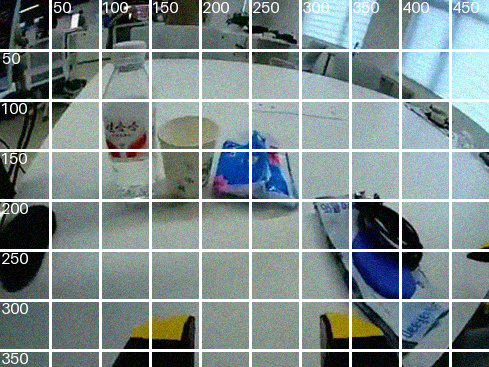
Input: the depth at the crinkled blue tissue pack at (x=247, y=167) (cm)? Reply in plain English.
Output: I'd say 33.7 centimeters.
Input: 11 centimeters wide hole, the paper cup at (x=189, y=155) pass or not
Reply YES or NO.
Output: YES
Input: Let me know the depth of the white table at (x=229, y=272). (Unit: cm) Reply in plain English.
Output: It's 22.4 centimeters away.
